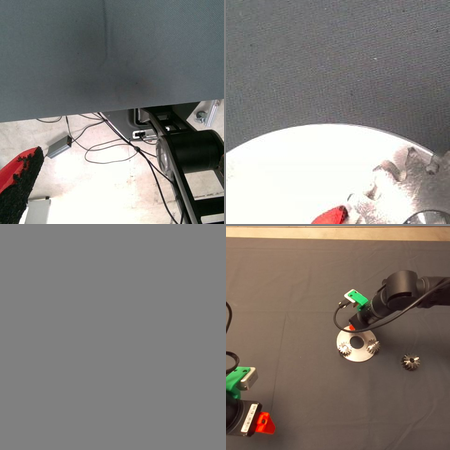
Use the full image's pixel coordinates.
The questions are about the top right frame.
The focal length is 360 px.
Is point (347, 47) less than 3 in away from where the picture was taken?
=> no
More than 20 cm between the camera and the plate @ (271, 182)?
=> no
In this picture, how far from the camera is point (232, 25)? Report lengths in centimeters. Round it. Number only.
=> 14
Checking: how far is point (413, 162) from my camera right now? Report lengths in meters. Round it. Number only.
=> 0.07
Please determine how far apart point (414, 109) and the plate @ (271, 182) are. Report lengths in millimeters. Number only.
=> 58
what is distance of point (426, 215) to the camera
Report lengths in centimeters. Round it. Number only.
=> 8
